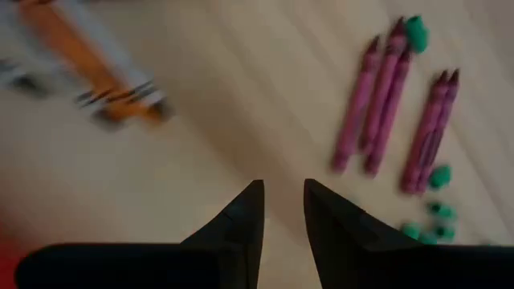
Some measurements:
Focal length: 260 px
the magenta crayon near (345, 147) sideways distance from gripper (millimeters; use signs: + is right) = 46
the maroon crayon near (373, 160) side relative to gripper (left/right) = right
tool tip to the magenta crayon near (345, 147) along axis (millimeters) = 67
axial distance tip to the maroon crayon near (373, 160) (millimeters) = 66
